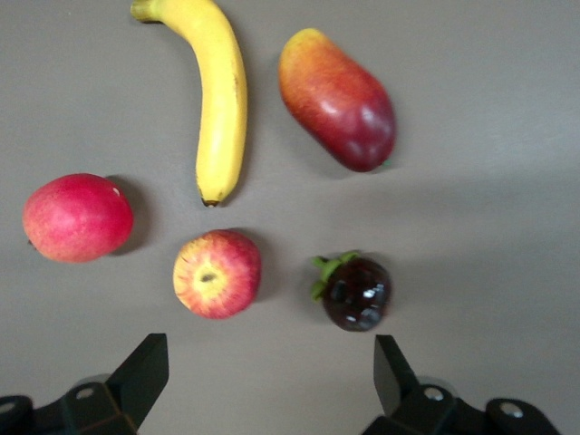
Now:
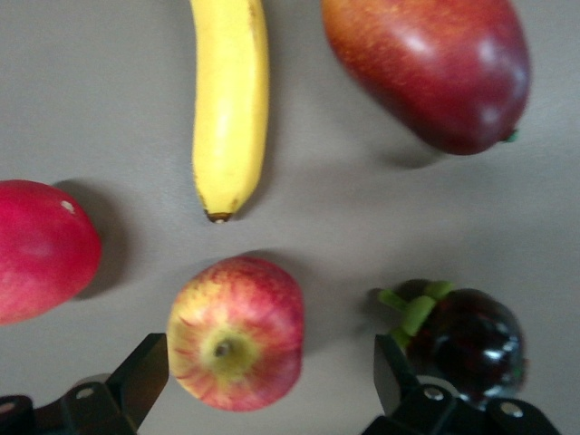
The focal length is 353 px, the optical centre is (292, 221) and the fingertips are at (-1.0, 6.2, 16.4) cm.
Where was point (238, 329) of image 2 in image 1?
[215, 266]
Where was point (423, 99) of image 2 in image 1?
[330, 139]
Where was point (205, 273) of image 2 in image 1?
[199, 236]
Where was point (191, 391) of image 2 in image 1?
[186, 304]
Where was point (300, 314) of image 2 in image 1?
[254, 262]
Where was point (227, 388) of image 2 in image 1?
[208, 302]
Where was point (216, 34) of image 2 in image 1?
[214, 93]
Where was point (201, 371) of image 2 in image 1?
[193, 290]
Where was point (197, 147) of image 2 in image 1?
[198, 158]
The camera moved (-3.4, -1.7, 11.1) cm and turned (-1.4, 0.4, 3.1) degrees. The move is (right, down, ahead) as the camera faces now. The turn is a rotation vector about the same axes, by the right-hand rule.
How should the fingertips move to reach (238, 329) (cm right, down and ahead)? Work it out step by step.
Same point in image 1: (215, 266)
Lens distortion: small
Without the rotation = (215, 266) rotated by (1.4, -0.4, -3.1) degrees = (215, 261)
Shift in y = 261 - 329 = -68 px
Pixels from centre = 261 - 221 = 40 px
Depth = (focal length * move down - pixels from centre * move ahead) / shift = (353 * (-1.7) - 40 * 11.1) / (-68) = (-600.1 - 444) / (-68) = -1044.1 / (-68) = 15.4 cm
Right of the camera = (x - centre x) * depth / focal length = (238 - 292) * 15.4 / 353 = -2.4 cm
Down from the camera = (y - centre y) * depth / focal length = (329 - 221) * 15.4 / 353 = 4.7 cm
Offset = (right, down, depth) - fingertips = (-2.4, 4.7, 15.4) - (-1.0, 6.2, 16.4) = (-1.4, -1.5, -1.0) cm
Between the fingers? maybe
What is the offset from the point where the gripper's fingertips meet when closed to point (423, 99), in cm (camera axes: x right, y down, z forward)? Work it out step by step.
Same point in image 1: (330, 139)
Lens distortion: small
Without the rotation = (330, 139) rotated by (1.4, -0.4, -3.1) degrees = (323, 128)
Shift in x = 323 - 423 = -100 px
Pixels from centre = 323 - 292 = 31 px
Depth = (focal length * move right - pixels from centre * move ahead) / shift = (353 * (-3.4) - 31 * 11.1) / (-100) = (-1200.2 - 344.1) / (-100) = -1544.3 / (-100) = 15.4 cm
Right of the camera = (x - centre x) * depth / focal length = (423 - 292) * 15.4 / 353 = 5.7 cm
Down from the camera = (y - centre y) * depth / focal length = (99 - 221) * 15.4 / 353 = -5.3 cm
Offset = (right, down, depth) - fingertips = (5.7, -5.3, 15.4) - (-1.0, 6.2, 16.4) = (6.7, -11.5, -1.0) cm
Between the fingers? no
